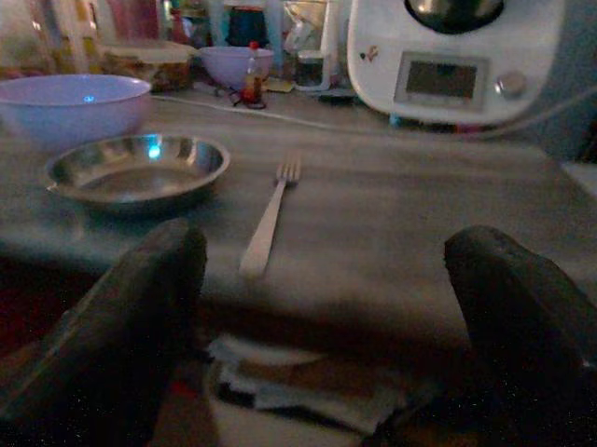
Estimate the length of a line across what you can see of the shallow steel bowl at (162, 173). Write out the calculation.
Actual size ≈ 12.5 cm
Edge pixels: (52, 179), (224, 171)
Size in the image = sqrt((224 - 52)^2 + (179 - 171)^2) = 172 px
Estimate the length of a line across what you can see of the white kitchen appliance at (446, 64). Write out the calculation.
Actual size ≈ 26.5 cm
Edge pixels: (348, 64), (553, 64)
Size in the image = 553 - 348 = 205 px
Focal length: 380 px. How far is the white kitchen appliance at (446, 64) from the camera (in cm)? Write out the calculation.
Distance = focal length * actual size / size in the image = 380 * 26.5 / 205 = 49.1 cm
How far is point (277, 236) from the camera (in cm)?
26.8
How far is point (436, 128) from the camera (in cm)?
53.0
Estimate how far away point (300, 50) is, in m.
0.68
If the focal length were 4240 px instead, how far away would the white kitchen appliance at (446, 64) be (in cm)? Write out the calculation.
Distance = focal length * actual size / size in the image = 4240 * 26.5 / 205 = 548.1 cm
